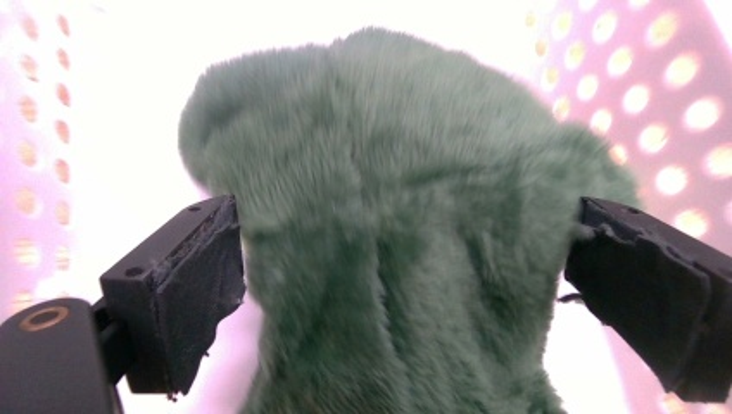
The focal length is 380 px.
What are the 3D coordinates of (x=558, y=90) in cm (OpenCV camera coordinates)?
(8.5, -5.1, 16.2)

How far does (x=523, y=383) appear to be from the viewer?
0.086 metres

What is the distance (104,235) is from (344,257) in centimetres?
11.3

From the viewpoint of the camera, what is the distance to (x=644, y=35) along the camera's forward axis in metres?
0.122

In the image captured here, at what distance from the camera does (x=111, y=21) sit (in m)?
0.165

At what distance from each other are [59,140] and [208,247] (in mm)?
104

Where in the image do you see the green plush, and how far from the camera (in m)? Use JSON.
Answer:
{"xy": [406, 225], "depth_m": 0.084}

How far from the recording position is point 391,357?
0.251 ft

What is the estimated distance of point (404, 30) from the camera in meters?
0.184

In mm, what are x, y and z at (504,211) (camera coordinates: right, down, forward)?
(33, 1, 87)

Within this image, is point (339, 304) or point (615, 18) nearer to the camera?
point (339, 304)

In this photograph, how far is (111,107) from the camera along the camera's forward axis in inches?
6.05

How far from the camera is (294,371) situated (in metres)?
0.084

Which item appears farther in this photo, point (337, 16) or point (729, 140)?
point (337, 16)

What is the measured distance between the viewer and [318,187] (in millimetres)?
84

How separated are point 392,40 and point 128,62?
0.125m

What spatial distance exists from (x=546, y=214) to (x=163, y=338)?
78 mm

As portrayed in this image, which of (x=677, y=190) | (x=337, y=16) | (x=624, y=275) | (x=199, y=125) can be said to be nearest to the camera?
(x=624, y=275)
